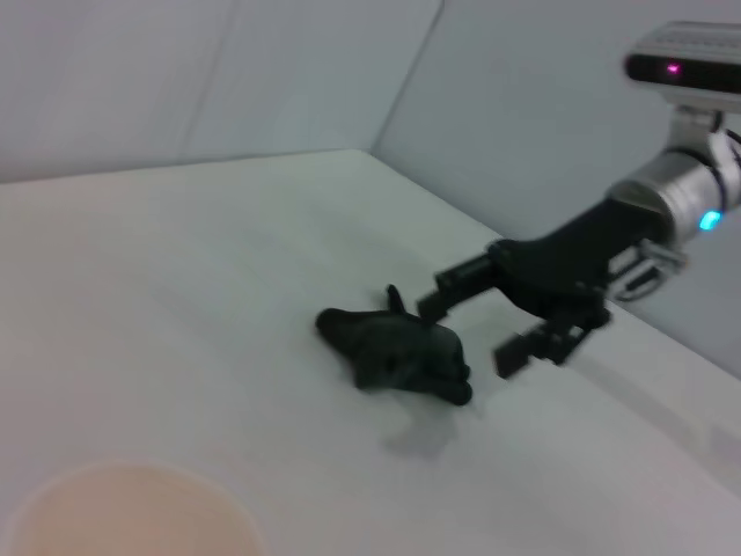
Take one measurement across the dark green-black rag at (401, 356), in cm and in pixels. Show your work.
Physical span ~ 11.0 cm
Edges: (339, 309), (465, 405)
Span in the image = sqrt((465 - 339)**2 + (405 - 309)**2) = 158 px
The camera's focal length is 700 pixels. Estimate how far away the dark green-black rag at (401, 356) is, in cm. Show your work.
Depth = focal length * physical span / span in the image = 700 * 11.0 / 158 = 48.7 cm
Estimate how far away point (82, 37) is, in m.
0.466
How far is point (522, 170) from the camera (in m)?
0.886
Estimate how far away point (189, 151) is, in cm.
63.7
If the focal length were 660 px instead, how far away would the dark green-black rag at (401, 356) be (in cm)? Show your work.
Depth = focal length * physical span / span in the image = 660 * 11.0 / 158 = 45.9 cm
